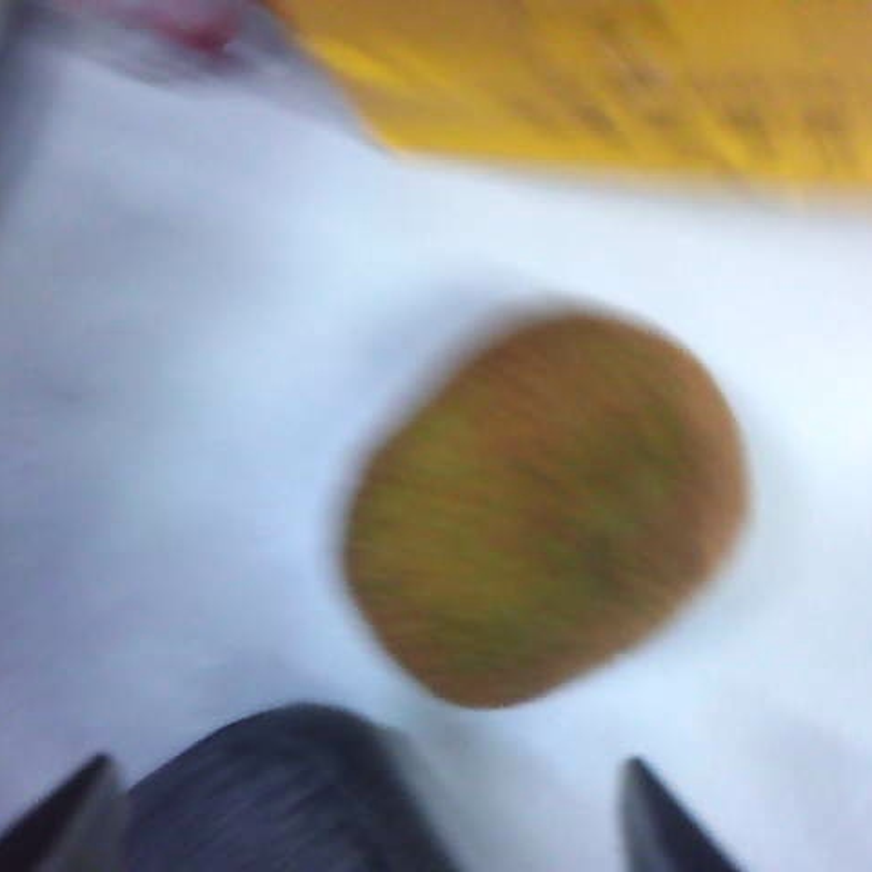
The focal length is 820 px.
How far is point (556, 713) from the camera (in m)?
0.161
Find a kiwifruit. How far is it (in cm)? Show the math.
Pixel: (549, 509)
Edges: (432, 396), (662, 626)
Apparent size = sqrt((662 - 432)^2 + (626 - 396)^2) = 325 px
Actual size ≈ 5.0 cm
Depth = focal length * actual size / apparent size = 820 * 5.0 / 325 = 12.6 cm
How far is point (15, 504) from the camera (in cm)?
19.9
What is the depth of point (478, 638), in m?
0.122
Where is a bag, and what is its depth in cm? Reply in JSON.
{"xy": [669, 91], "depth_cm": 12.8}
